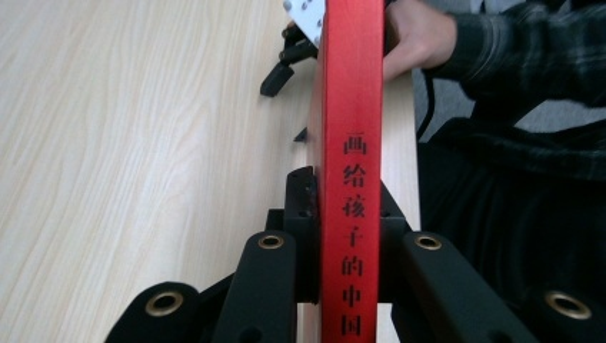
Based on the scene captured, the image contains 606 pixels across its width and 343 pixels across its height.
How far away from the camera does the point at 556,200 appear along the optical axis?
1.015 ft

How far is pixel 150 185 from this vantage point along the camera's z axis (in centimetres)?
31.6

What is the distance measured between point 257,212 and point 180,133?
12.5 centimetres

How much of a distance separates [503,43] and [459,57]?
46 mm

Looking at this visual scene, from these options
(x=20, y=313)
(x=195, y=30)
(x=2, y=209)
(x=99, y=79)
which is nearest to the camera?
(x=20, y=313)

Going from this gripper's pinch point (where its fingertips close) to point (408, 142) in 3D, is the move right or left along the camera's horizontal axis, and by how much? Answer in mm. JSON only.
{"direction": "right", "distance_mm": 104}

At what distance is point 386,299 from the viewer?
80 millimetres

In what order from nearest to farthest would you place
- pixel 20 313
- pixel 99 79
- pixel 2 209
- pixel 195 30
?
pixel 20 313, pixel 2 209, pixel 99 79, pixel 195 30

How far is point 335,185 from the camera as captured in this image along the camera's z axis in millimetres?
67

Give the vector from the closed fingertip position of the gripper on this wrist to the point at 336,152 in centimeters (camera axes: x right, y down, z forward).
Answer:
(-0.2, -1.2, -4.7)

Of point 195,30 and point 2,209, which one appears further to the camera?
point 195,30

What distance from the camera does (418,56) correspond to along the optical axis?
281 millimetres

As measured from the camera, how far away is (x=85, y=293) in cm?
27.6

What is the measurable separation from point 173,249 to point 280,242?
25.3 centimetres

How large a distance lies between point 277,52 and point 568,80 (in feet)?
1.04

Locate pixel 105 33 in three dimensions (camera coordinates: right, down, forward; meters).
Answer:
(-0.250, -0.175, 0.389)

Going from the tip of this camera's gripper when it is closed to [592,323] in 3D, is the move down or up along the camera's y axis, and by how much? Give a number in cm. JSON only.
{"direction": "down", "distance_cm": 1.8}

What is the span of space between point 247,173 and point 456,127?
337 mm

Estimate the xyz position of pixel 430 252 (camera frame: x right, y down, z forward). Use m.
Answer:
(0.029, 0.018, 0.070)

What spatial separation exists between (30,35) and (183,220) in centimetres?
32.4

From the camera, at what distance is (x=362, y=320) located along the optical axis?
6.8 cm

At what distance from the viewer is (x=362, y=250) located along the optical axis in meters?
0.07

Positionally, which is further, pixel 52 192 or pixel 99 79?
pixel 99 79

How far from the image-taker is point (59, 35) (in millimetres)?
387

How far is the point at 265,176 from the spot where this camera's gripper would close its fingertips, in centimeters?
21.4

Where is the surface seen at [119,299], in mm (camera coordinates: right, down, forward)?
(-164, 114, 275)
